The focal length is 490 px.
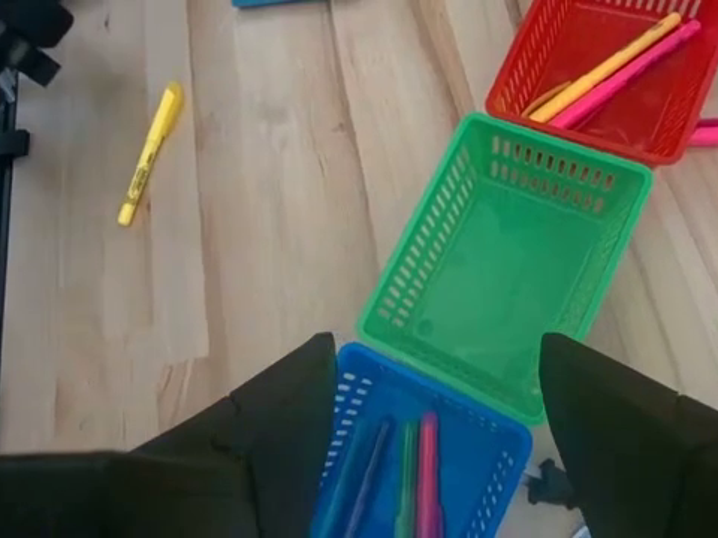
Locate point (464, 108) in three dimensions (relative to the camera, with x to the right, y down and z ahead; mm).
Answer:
(79, -120, 357)

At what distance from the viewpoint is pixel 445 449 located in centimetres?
29.6

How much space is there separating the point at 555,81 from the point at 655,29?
7.1 centimetres

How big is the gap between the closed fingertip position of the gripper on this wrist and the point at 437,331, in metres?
0.212

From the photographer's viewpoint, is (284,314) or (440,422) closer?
(440,422)

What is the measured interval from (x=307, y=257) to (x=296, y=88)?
0.150 meters

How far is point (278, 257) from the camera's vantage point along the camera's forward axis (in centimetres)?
37.2

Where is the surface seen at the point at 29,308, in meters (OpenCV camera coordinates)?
(-0.282, 0.034, 0.433)

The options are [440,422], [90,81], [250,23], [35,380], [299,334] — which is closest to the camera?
[440,422]

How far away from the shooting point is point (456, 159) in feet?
0.971

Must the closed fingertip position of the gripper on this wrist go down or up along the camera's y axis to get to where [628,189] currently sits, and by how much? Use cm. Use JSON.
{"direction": "up", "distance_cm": 6.5}

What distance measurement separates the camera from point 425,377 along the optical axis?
257mm

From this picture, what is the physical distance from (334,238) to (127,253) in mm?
183

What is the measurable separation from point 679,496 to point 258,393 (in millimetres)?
60

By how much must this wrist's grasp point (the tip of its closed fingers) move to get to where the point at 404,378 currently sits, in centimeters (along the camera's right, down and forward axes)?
(0.8, 4.4, 16.8)

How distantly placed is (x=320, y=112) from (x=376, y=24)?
0.090 metres

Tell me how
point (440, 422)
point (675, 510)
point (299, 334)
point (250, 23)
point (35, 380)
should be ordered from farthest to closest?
point (250, 23) > point (35, 380) > point (299, 334) > point (440, 422) > point (675, 510)

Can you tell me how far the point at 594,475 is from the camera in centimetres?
7.9

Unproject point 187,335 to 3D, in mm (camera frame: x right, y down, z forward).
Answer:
(-129, 51, 378)

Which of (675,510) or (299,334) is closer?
(675,510)

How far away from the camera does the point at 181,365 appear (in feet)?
1.222

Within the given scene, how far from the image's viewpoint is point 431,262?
32.1 centimetres

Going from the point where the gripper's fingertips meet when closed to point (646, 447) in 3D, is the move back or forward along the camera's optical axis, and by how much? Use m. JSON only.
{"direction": "back", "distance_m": 0.043}

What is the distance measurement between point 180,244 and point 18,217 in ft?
0.598

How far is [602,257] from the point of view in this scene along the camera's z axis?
26.9 centimetres

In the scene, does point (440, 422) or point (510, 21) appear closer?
point (440, 422)

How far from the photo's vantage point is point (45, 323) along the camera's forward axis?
0.423m
